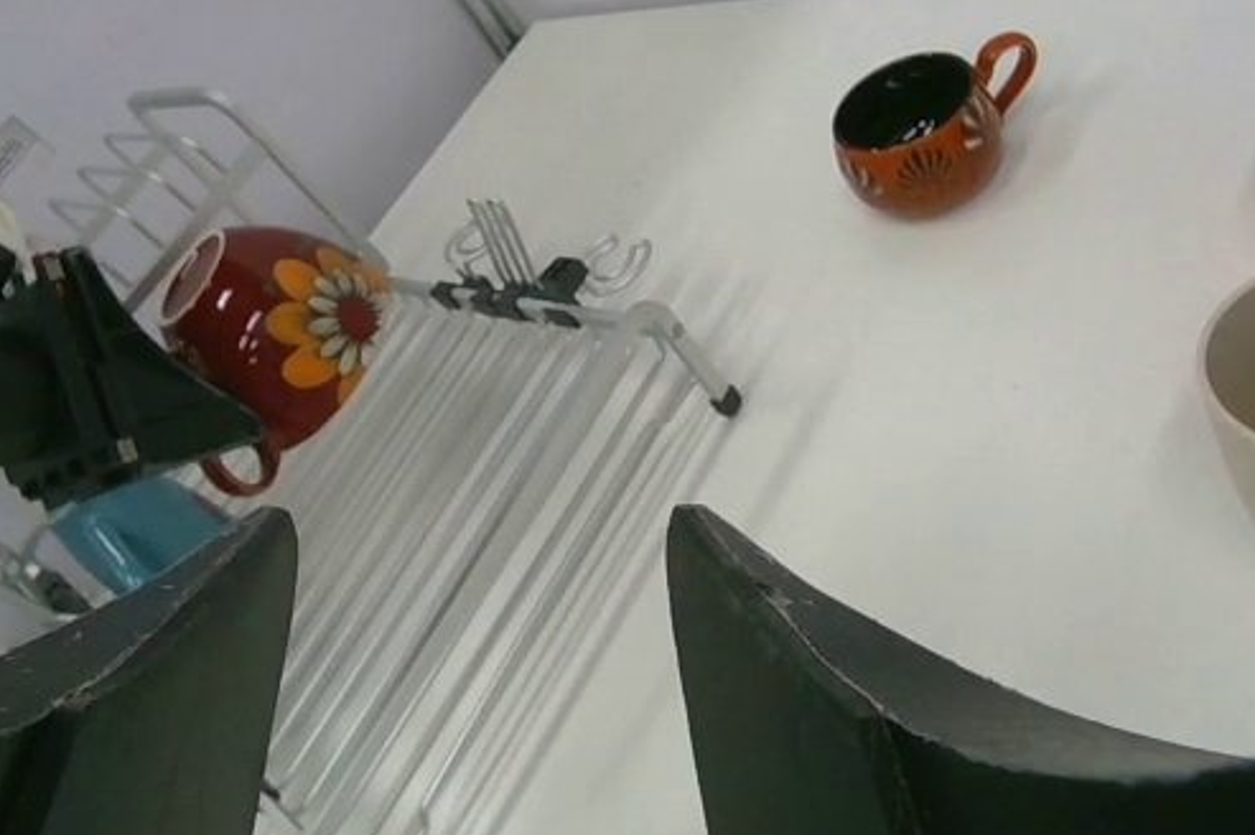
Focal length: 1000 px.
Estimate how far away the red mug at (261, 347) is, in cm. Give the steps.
Physical size ≈ 10.3 cm
Edges: (175, 273), (335, 411)
Apparent size = √((335 - 175)² + (411 - 273)²) = 211 px
Distance = focal length · physical size / apparent size = 1000 · 10.3 / 211 = 48.8 cm
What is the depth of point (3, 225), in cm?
39.7
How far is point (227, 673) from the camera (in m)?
0.111
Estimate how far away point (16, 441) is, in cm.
38.5
